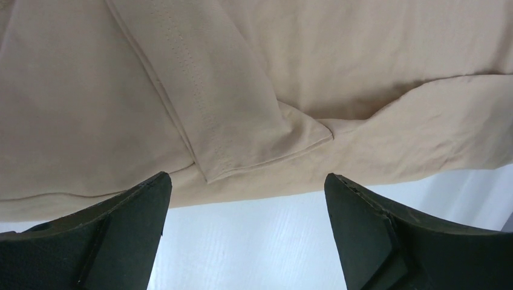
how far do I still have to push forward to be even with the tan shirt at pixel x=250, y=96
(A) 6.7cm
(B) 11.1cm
(A) 6.7cm
